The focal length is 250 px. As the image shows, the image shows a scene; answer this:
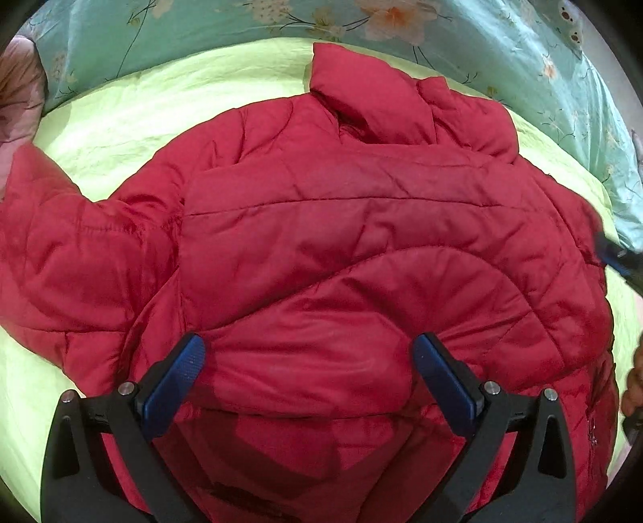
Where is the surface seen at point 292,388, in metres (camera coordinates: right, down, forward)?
(-0.009, 0.056, 0.100)

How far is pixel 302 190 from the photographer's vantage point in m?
0.111

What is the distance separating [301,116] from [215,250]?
0.141 m

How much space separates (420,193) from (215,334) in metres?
0.121

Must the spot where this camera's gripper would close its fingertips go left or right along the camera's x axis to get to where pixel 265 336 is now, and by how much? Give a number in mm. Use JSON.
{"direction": "left", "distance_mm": 20}

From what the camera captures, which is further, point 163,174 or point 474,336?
point 163,174

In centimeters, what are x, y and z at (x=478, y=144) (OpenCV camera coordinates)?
(16.5, -11.8, 18.3)

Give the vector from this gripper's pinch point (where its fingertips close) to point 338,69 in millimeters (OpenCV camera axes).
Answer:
(26, -220, 52)

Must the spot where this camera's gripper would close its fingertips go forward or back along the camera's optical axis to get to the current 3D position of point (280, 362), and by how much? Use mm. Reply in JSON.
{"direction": "back", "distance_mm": 28}

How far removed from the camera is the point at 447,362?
0.081m

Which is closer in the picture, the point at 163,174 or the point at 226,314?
the point at 226,314

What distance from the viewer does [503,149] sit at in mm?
183

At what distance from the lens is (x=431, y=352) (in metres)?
0.092

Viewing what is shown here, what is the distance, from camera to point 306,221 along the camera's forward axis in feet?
0.350

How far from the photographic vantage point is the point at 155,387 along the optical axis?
0.214 ft

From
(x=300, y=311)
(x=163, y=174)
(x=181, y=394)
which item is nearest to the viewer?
(x=181, y=394)

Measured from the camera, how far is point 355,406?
102 millimetres

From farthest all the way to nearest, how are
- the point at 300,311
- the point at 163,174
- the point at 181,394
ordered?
1. the point at 163,174
2. the point at 300,311
3. the point at 181,394

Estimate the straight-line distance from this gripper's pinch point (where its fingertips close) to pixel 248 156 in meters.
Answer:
0.119

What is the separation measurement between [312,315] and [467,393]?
71 millimetres

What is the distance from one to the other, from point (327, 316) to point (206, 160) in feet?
0.424

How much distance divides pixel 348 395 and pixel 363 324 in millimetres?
34

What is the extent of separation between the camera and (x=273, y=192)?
0.111m

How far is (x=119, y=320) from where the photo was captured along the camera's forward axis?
9.7cm

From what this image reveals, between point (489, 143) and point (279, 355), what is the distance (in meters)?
0.267

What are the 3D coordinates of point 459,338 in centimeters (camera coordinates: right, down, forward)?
(8.1, 4.1, 11.4)

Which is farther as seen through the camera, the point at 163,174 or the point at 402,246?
the point at 163,174
